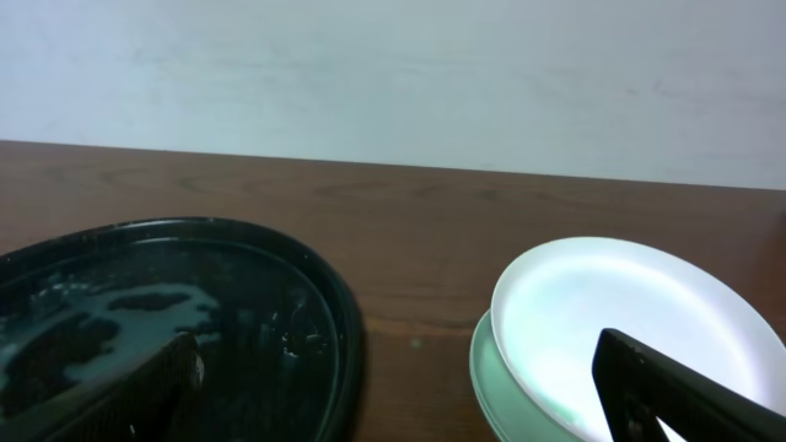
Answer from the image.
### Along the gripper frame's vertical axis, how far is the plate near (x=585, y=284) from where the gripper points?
0.111 m down

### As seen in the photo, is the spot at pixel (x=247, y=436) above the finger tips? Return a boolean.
false

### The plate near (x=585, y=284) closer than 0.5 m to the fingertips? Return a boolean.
true

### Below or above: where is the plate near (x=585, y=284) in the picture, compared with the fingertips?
above

